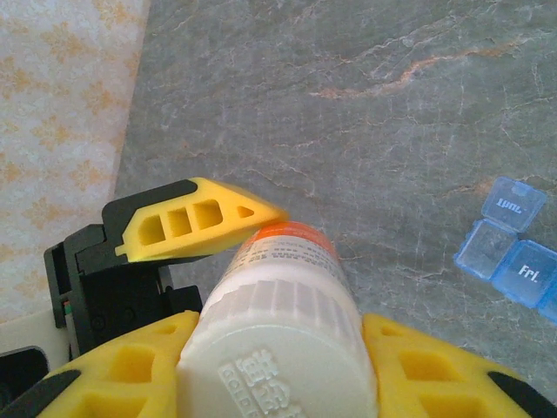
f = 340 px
The distance from the ribbed cap near (270, 383) to the containers near (513, 258) is 22.5 centimetres.
The distance from the spot at pixel (211, 278) to the spot at pixel (439, 144) is 31.8 centimetres.
The distance from the spot at pixel (519, 311) to the spot at pixel (30, 270) is 72.3 centimetres.
The distance from the spot at pixel (352, 317) to the spot at pixel (428, 81) is 26.0 centimetres.
The distance from the camera to the ribbed cap near (270, 383) is 6.2 centimetres.
Looking through the camera, the spot at pixel (345, 160) is about 32.6 centimetres away.
